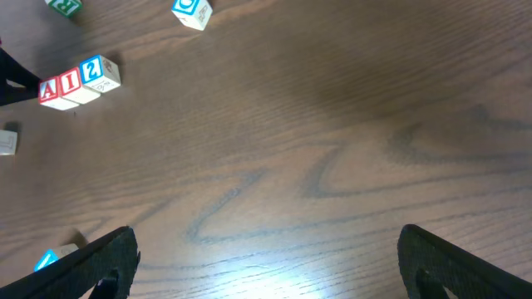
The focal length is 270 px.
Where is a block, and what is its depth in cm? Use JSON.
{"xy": [194, 20], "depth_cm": 30.6}
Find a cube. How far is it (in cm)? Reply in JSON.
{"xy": [76, 92], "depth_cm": 31.8}
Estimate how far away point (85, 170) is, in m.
0.33
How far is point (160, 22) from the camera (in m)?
0.34
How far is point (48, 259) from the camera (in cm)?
28.5
